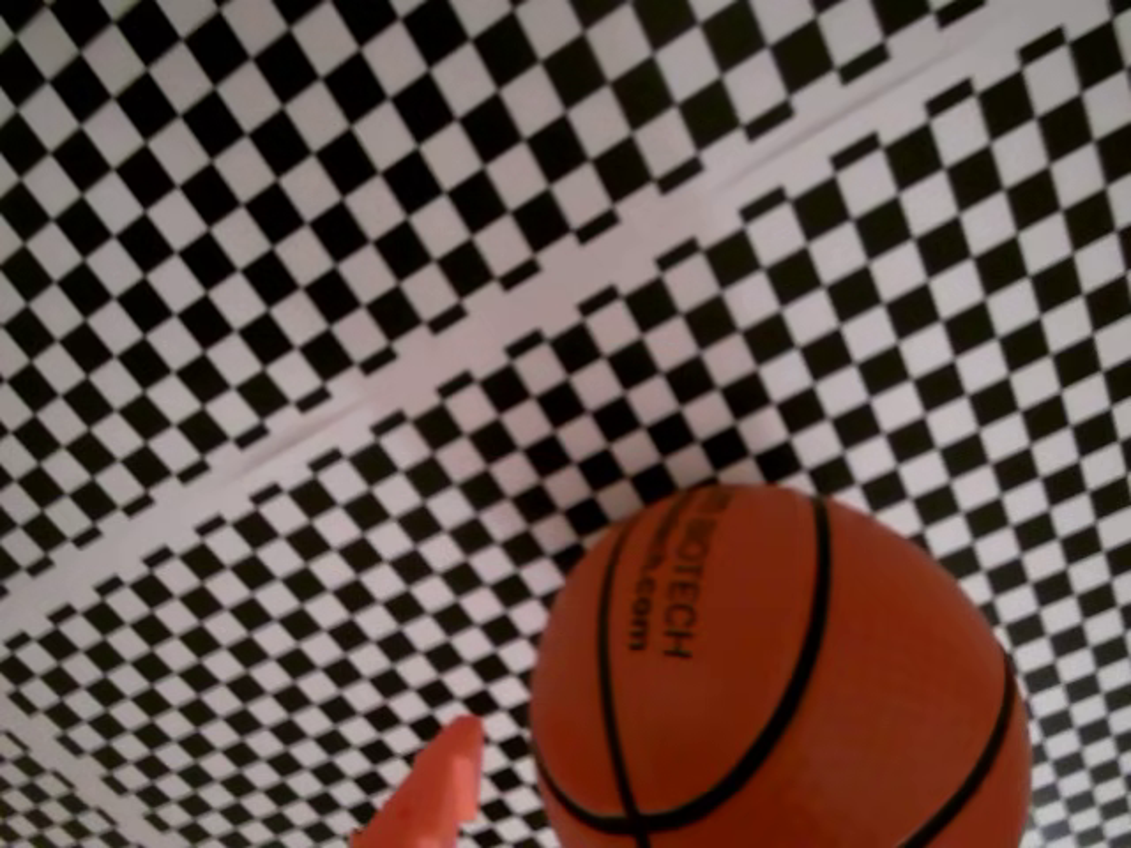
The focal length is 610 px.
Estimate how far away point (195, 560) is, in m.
0.109
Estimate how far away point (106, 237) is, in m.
0.089
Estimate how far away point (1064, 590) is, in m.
0.106
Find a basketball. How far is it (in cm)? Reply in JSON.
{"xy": [778, 681], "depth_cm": 5.6}
